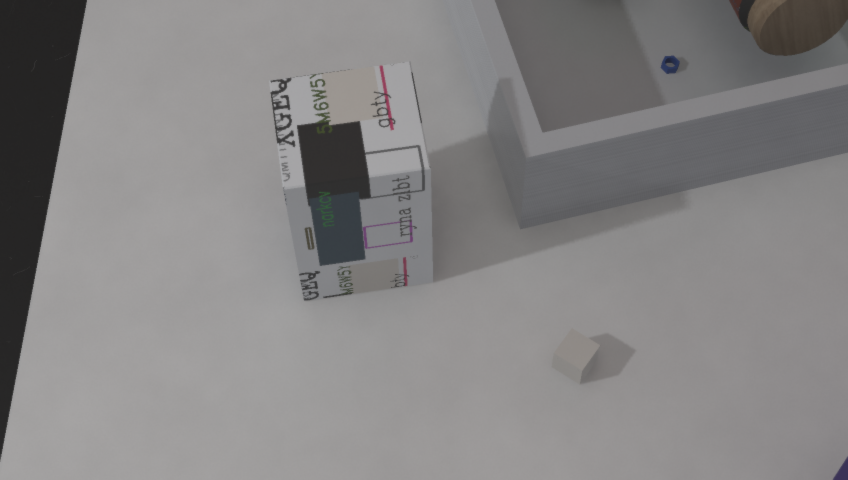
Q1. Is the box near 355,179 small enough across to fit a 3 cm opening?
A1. no

